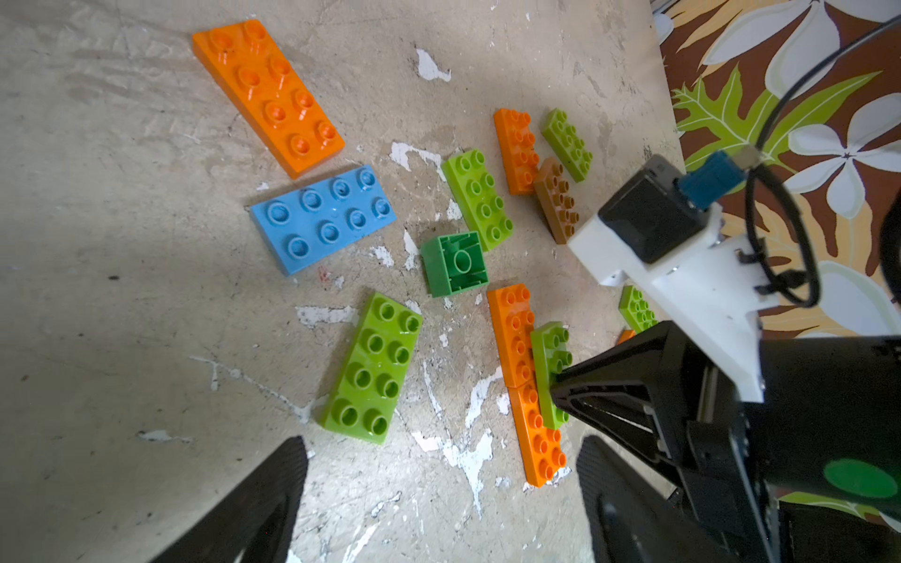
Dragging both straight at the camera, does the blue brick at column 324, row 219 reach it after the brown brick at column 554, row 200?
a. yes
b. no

b

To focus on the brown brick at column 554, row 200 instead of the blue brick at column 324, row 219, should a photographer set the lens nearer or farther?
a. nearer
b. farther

b

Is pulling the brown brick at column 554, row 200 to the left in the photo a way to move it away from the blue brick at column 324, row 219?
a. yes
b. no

b

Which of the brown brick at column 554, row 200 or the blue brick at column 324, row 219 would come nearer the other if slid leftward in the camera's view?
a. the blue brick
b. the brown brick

b

